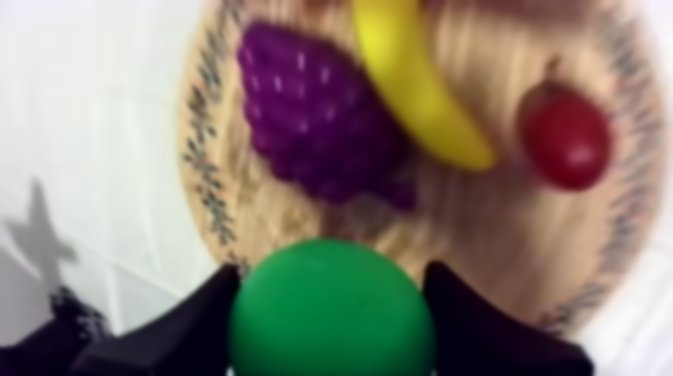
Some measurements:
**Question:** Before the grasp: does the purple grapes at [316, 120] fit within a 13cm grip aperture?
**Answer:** yes

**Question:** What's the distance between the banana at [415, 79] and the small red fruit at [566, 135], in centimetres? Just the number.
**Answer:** 7.4

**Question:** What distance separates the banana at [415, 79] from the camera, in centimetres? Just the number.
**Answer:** 17.1

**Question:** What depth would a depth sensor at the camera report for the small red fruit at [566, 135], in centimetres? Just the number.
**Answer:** 15.3

